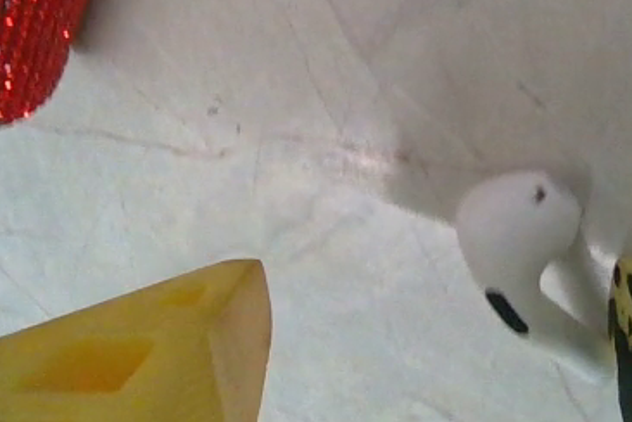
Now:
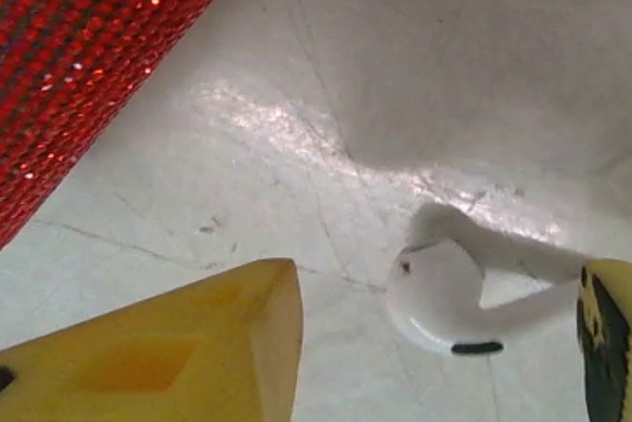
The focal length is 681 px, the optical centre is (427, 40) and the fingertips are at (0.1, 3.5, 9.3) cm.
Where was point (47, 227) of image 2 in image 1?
[83, 137]
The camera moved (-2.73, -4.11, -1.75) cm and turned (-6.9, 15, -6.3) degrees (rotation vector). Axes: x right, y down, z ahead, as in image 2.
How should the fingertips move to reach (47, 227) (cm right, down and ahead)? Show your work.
Same point in image 1: (83, 137)
Lens distortion: small
Without the rotation = (83, 137) rotated by (6.9, -15, 6.3) degrees = (-184, 8)
Shift in x = -184 - 47 = -231 px
Pixels from centre = -184 - 427 = -611 px
Depth = (focal length * move right - pixels from centre * move ahead) / shift = (681 * (-2.73) - (-611) * (-1.75)) / (-231) = (-1859.13 - 1069.25) / (-231) = -2928.38 / (-231) = 12.7 cm
Right of the camera = (x - centre x) * depth / focal length = (47 - 427) * 12.7 / 681 = -7.1 cm
Down from the camera = (y - centre y) * depth / focal length = (227 - 40) * 12.7 / 681 = 3.5 cm
Offset = (right, down, depth) - fingertips = (-7.1, 3.5, 12.7) - (0.1, 3.5, 9.3) = (-7.2, 0.0, 3.4) cm
Is that point where the fingertips would close? no
